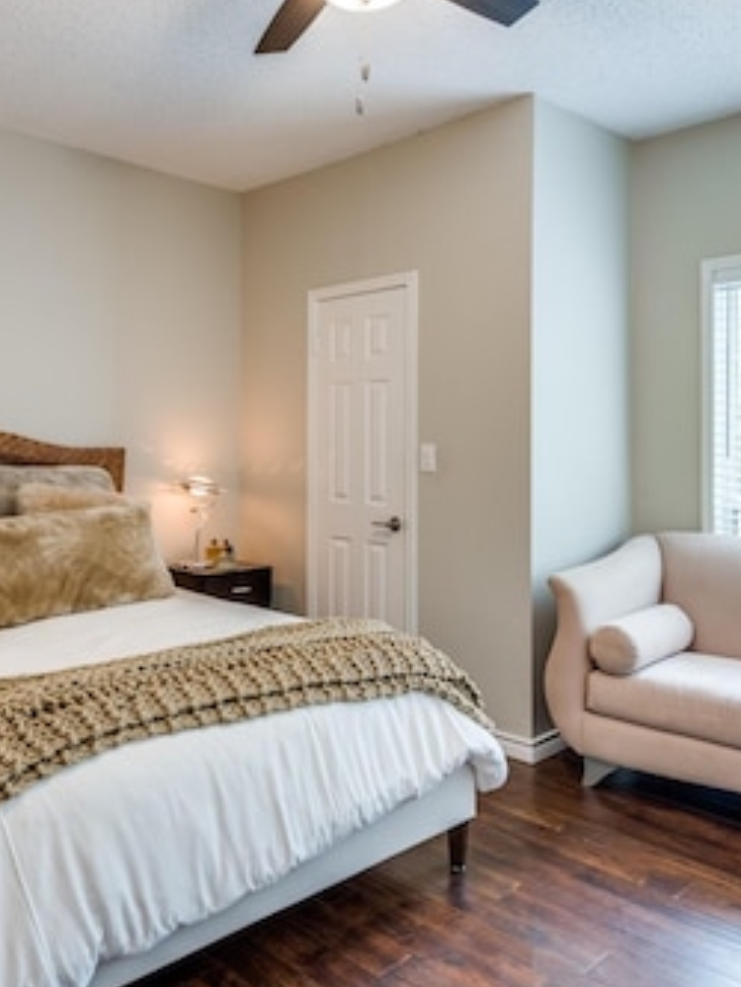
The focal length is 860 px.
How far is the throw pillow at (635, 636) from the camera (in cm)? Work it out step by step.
Edges: (590, 660), (691, 620)
True span ≈ 40.1 cm
Span in pixels = √((691 - 590)² + (660 - 620)²) = 109 px
Depth = focal length × true span / span in pixels = 860 × 40.1 / 109 = 316.4 cm
